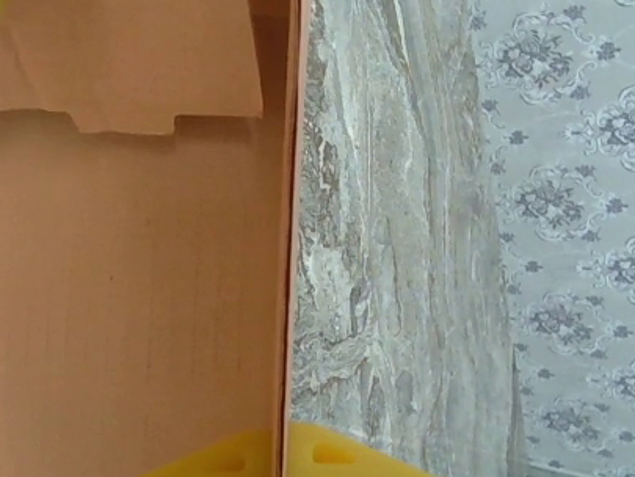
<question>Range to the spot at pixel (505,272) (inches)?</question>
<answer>21.6 inches</answer>
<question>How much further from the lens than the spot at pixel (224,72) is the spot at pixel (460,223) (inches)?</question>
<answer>12.8 inches</answer>
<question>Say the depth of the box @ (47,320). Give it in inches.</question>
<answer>4.7 inches</answer>
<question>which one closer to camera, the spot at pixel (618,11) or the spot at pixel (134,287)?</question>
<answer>the spot at pixel (134,287)</answer>
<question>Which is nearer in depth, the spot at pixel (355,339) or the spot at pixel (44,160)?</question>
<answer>the spot at pixel (44,160)</answer>
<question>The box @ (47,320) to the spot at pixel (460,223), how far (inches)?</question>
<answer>13.6 inches</answer>
